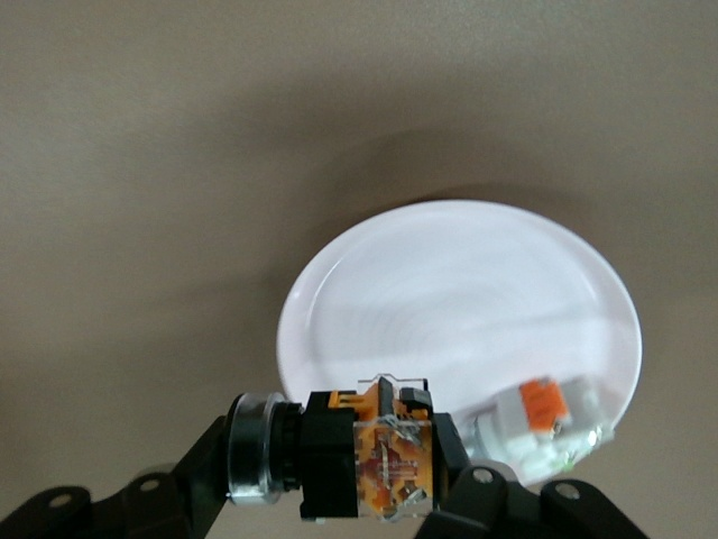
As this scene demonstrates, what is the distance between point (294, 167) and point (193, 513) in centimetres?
15.1

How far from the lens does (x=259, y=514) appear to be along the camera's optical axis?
33.0 cm

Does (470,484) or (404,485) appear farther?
(404,485)

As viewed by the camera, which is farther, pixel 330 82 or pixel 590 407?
pixel 590 407

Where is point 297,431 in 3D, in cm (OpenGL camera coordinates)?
(-2.0, -5.1, -13.6)

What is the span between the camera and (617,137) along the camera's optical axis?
185mm

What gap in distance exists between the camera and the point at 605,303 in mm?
210

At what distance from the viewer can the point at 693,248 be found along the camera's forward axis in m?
0.200

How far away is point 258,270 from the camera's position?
240 millimetres

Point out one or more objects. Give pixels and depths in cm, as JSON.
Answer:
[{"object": "orange switch", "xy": [357, 455], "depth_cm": 13.1}]

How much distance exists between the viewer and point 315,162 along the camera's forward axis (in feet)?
0.688

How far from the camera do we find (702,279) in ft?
0.676

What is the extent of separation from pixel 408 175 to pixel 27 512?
177 millimetres

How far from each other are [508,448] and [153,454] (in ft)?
0.832

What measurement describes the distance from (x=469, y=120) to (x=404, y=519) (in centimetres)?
27.2

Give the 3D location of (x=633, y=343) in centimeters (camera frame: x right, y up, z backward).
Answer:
(13.3, -3.5, -21.0)

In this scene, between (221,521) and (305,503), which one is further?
(221,521)

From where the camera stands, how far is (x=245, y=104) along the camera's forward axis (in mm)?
203
